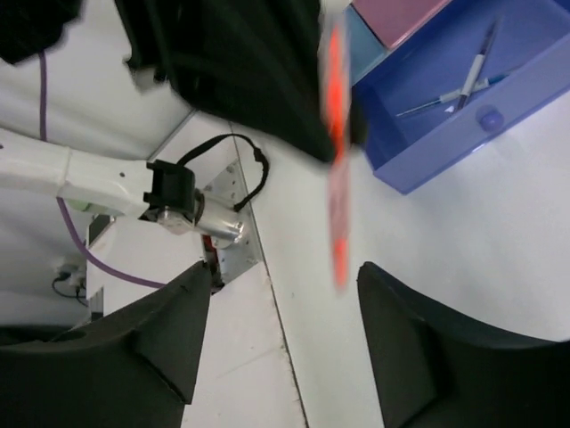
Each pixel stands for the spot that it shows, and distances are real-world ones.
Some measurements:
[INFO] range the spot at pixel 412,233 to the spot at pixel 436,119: 5 in
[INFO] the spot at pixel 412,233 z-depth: 15 in
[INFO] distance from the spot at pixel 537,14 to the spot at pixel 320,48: 14 in
